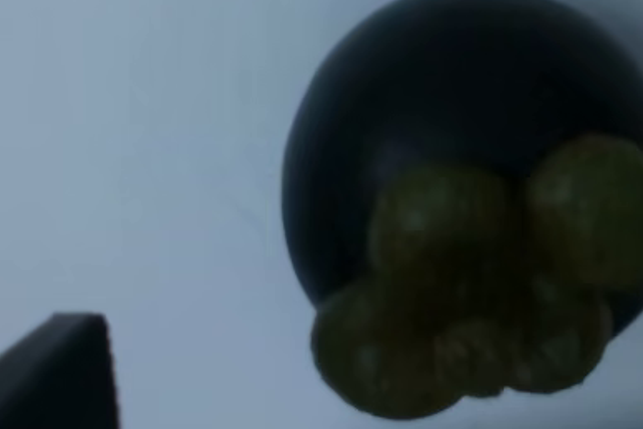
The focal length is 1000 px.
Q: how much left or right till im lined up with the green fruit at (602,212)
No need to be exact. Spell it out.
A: Right: two centimetres.
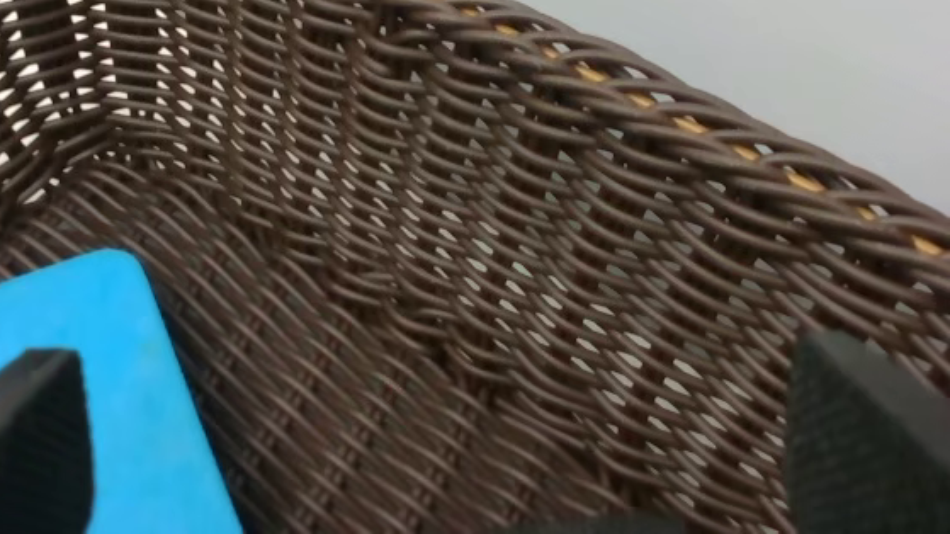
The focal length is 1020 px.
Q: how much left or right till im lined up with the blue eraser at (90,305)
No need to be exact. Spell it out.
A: Left: eight centimetres.
